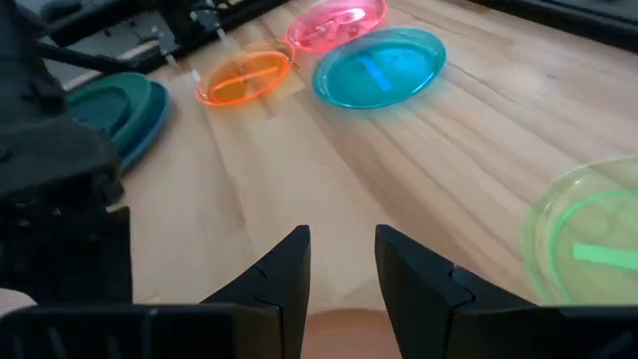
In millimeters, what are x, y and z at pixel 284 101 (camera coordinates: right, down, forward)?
(-42, -103, 419)

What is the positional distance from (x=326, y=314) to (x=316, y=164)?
0.489ft

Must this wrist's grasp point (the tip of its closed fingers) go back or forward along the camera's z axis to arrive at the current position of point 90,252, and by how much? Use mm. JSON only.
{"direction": "forward", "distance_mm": 42}

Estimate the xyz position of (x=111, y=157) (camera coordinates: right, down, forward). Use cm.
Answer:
(-7.8, -0.9, 12.2)

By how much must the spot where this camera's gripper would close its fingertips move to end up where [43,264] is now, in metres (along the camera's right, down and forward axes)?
(-0.129, 0.018, 0.030)

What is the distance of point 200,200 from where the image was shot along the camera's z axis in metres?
0.344

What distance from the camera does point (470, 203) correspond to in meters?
0.251

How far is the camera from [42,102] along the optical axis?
16.8 cm

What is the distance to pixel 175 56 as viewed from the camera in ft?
2.013

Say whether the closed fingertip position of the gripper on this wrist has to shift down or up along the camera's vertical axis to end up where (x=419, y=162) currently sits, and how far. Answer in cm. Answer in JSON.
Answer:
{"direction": "up", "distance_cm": 3.6}

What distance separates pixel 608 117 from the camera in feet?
0.864

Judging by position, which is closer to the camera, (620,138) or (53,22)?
(620,138)

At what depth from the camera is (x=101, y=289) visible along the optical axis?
15.6 cm

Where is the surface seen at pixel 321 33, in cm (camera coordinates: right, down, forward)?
(0.6, -23.2, 50.8)

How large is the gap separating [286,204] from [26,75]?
200 mm

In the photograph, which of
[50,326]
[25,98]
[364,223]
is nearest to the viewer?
[50,326]

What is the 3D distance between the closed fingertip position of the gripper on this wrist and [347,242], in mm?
155

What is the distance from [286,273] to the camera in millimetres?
70

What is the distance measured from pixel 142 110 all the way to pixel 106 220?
0.338 m

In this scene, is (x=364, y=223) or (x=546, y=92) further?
(x=546, y=92)

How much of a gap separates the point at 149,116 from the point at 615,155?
0.510 metres

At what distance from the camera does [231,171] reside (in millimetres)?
360

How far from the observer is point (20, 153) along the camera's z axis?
0.355ft

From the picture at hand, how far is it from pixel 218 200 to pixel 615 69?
395 mm

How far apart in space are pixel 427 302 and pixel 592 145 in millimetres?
271

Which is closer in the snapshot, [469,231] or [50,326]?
[50,326]

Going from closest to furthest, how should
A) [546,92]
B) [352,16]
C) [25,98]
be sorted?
1. [25,98]
2. [546,92]
3. [352,16]
